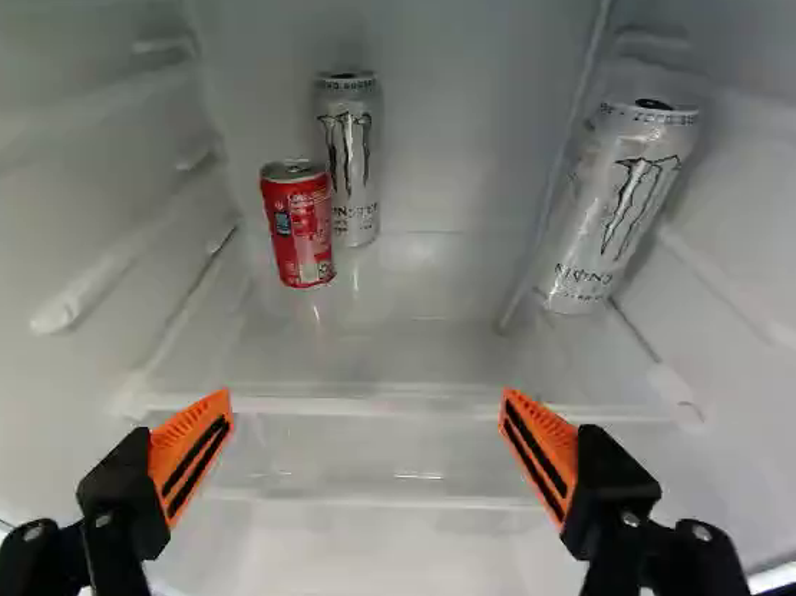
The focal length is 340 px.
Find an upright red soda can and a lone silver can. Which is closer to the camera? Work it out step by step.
Upright red soda can: at (299, 224), depth ~ 27.7 cm
Lone silver can: at (617, 202), depth ~ 22.1 cm
Comparison: 22.1 < 27.7
Closer: lone silver can
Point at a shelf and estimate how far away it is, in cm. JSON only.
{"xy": [392, 300], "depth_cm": 49.7}
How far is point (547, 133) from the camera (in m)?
0.349
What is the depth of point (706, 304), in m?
0.217
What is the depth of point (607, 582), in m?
0.087
